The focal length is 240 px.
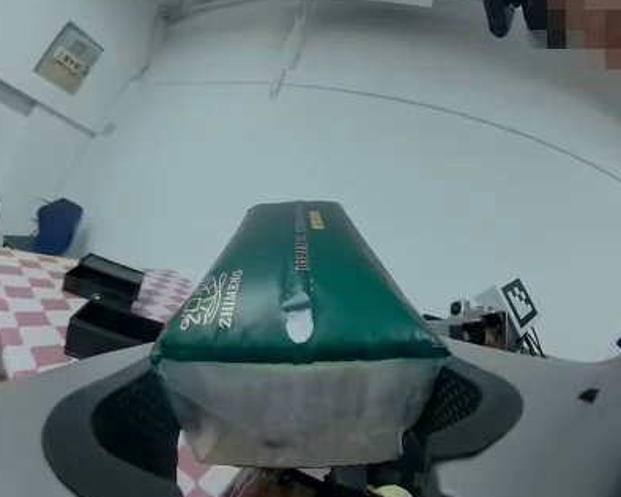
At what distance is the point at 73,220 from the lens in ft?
4.34

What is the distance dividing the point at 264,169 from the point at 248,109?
0.47 metres

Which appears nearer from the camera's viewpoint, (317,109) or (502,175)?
(502,175)

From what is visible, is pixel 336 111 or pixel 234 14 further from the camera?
pixel 234 14

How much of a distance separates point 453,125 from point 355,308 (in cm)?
137.3

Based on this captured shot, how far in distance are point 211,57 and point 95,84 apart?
119.4 centimetres

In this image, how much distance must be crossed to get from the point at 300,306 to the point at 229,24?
8.233 ft

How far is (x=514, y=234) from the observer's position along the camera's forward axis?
3.080 ft

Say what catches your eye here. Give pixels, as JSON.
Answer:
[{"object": "wall sign", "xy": [68, 56]}, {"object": "table", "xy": [26, 297]}]

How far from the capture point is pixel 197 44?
1.53 meters

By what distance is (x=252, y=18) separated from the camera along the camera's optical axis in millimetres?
1409

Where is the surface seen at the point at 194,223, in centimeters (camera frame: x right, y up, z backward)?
(-69.1, 14.1, -131.6)

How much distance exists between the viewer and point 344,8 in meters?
1.23

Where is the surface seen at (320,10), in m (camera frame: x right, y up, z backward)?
(0.113, 1.772, -1.272)

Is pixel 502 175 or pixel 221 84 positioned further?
pixel 221 84

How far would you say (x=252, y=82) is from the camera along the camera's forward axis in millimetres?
1336

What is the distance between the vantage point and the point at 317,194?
45.72 inches

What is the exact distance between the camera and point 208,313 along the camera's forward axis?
66 millimetres
